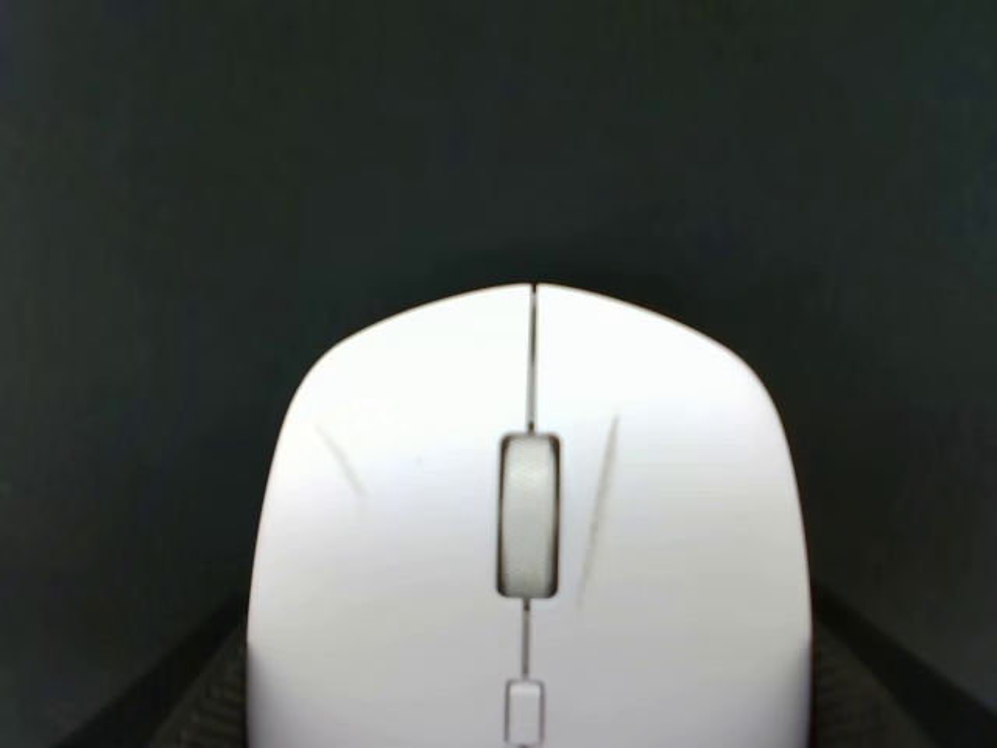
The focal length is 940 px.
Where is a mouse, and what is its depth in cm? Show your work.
Position in the image: (531, 536)
Edge pixels: (262, 515), (799, 515)
Size in the image = 799 - 262 = 537 px
Actual size: about 5.3 cm
Depth = focal length * actual size / size in the image = 940 * 5.3 / 537 = 9.3 cm
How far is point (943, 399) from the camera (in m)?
0.12
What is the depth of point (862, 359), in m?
0.11
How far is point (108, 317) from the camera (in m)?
0.11
